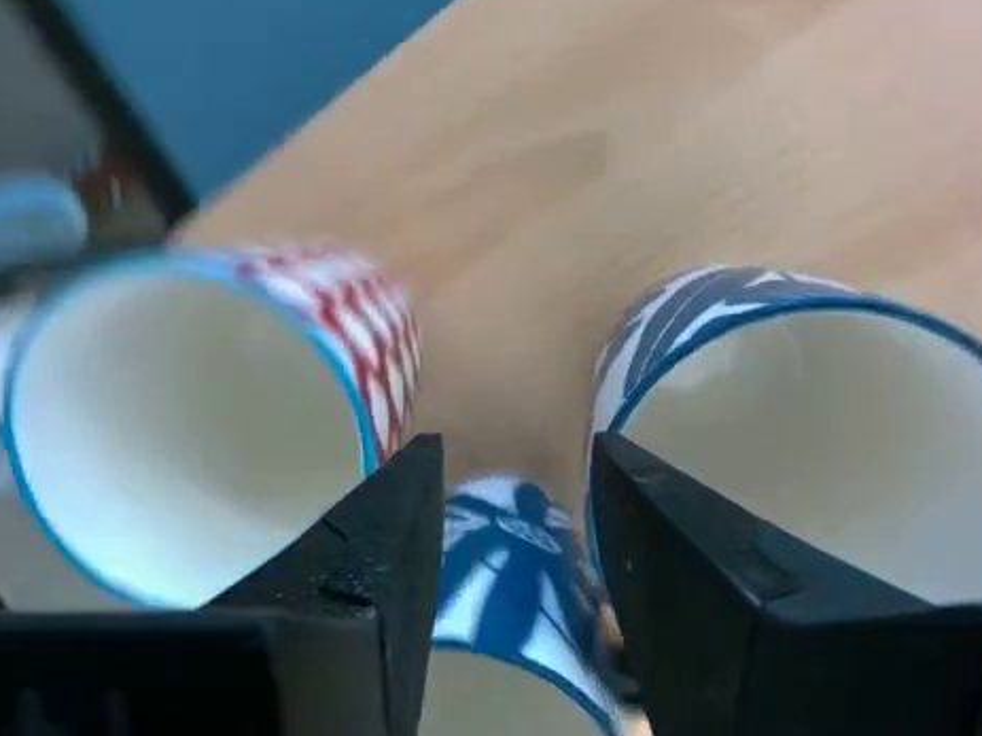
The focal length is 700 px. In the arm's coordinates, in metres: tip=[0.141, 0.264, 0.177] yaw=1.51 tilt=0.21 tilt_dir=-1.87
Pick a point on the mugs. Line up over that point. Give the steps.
Mugs: at (790, 429)
Spot straight below the gripper: (580, 289)
Error right in the picture ≈ 0.068 m
Error up in the picture ≈ -0.036 m
Picture right, in the arm's axes = (cos(yaw), sin(yaw)) = (cos(1.51), sin(1.51)) = (0.061, 0.998)
Picture up, in the arm's axes = (-sin(yaw), cos(yaw)) = (-0.998, 0.061)
Move = error right * picture right + error up * picture up = 0.068 * (0.061, 0.998) + (-0.036) * (-0.998, 0.061) = (0.040, 0.066) m
Goal = tip + move = (0.141, 0.264) + (0.040, 0.066) = (0.181, 0.330) m
Length of the move = sqrt(0.040^2 + 0.066^2) = 0.077 m
Lined up before the move (within 0.02 m)? 0.077 >= 0.02, so no
